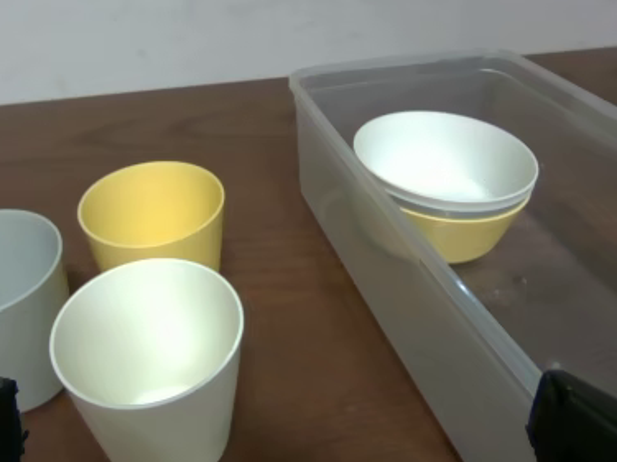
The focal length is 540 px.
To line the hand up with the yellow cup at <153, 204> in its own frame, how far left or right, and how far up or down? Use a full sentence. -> Move the gripper 2.6 inches to the left and 2.5 inches down.
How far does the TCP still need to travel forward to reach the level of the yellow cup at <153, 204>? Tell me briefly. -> 8.5 inches from the fingertips.
